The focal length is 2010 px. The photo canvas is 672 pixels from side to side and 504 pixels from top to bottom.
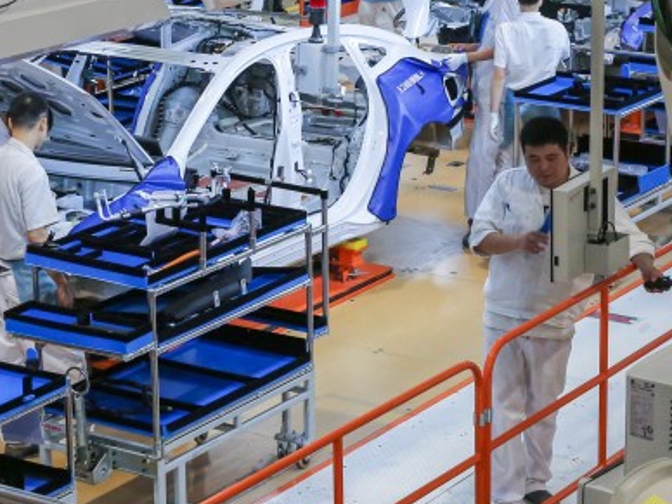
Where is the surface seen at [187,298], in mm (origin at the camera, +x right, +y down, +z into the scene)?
(-644, 204, 8764)

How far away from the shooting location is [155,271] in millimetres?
8613

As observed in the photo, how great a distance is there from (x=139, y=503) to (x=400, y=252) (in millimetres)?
3842

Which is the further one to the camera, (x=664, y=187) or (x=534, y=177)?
(x=664, y=187)

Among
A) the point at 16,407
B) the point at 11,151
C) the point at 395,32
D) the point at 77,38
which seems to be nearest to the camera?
the point at 77,38

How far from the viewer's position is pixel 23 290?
399 inches

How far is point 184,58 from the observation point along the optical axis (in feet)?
38.1

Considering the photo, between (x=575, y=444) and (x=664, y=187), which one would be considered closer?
(x=575, y=444)

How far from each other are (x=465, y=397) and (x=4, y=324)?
2.15 m

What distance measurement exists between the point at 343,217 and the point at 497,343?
4388mm

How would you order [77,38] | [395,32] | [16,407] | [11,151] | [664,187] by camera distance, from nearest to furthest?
[77,38], [16,407], [11,151], [664,187], [395,32]

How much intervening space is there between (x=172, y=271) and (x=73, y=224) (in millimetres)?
1846

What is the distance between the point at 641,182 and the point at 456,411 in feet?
11.7

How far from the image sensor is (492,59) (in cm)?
1258

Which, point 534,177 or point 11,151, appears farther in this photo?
point 11,151

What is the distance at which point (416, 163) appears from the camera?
14.8 metres

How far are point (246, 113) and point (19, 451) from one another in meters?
3.54

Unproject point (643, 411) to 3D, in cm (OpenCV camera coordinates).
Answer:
(100, 52, 675)

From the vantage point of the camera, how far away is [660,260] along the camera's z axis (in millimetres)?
8819

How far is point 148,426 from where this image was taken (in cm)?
831

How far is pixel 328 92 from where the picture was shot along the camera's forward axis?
12.5 meters

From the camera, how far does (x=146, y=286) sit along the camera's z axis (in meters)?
8.45

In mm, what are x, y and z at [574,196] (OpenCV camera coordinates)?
(542, -128, 4675)
